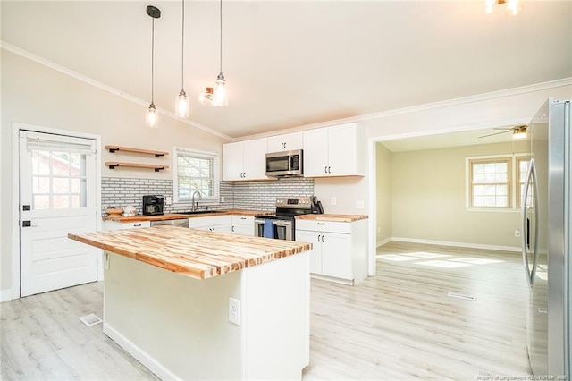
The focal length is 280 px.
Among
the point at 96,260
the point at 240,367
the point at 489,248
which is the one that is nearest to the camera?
the point at 240,367

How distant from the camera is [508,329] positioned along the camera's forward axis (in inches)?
98.4

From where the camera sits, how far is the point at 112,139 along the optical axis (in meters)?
4.11

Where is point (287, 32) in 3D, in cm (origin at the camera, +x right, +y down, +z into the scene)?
(1, -143, 254)

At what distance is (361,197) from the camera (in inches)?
166

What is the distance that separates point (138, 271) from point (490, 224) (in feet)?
22.4

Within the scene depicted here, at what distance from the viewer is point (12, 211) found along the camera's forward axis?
3.32m

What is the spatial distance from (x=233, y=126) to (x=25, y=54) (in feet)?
9.43

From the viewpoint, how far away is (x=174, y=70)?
11.3ft

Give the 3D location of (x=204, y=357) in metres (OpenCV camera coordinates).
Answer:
(-0.47, 0.96, 1.61)

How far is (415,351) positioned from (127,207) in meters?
3.92

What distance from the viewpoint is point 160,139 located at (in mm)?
4660

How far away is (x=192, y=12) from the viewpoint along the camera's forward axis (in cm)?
247

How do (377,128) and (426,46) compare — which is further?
(377,128)

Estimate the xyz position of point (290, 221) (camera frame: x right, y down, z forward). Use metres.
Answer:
(0.06, 0.46, 4.14)

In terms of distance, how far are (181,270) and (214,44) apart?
2465 mm

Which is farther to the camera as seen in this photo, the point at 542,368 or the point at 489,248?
the point at 489,248

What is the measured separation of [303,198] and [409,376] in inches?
115

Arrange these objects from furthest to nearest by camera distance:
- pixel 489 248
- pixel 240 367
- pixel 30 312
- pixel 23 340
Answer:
1. pixel 489 248
2. pixel 30 312
3. pixel 23 340
4. pixel 240 367

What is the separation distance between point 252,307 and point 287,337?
0.41m

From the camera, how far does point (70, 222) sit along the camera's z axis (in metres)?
3.74

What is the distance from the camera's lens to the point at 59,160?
3.69 meters

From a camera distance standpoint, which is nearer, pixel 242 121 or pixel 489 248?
pixel 242 121
